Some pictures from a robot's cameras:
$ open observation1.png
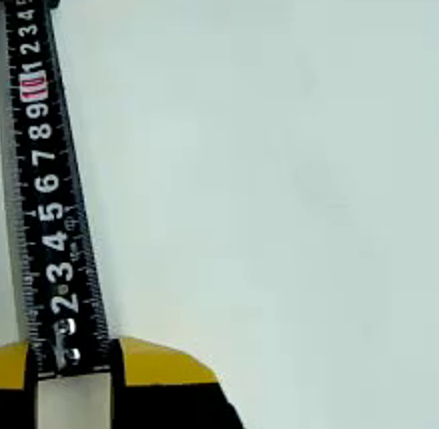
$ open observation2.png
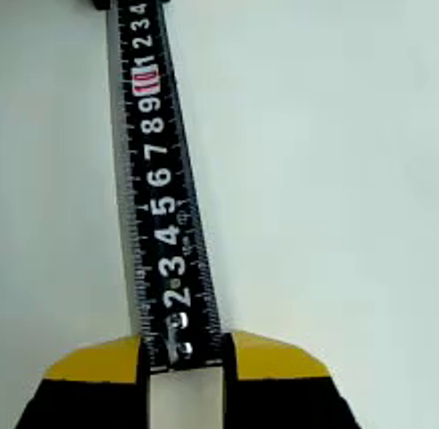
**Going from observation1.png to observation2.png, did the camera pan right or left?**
Left.

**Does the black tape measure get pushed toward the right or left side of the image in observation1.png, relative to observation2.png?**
Left.

